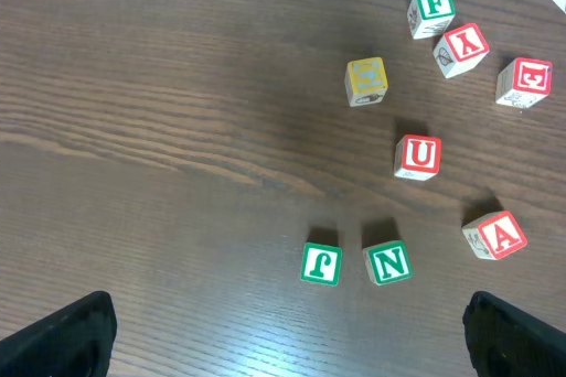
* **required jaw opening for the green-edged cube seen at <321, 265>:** 3.1 cm
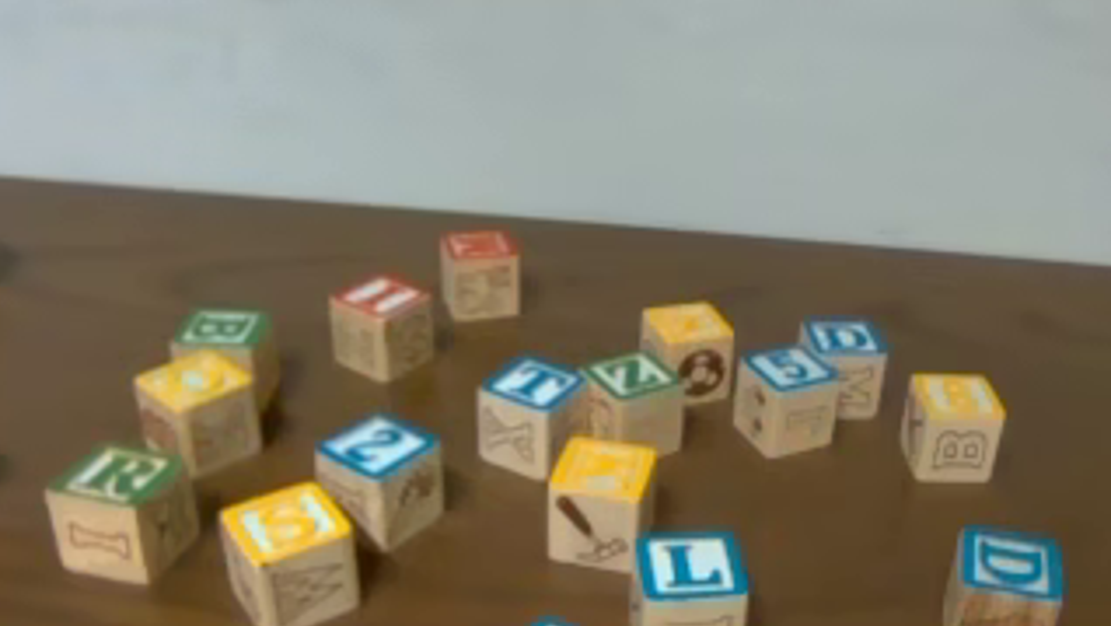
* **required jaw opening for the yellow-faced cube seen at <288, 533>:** 3.5 cm
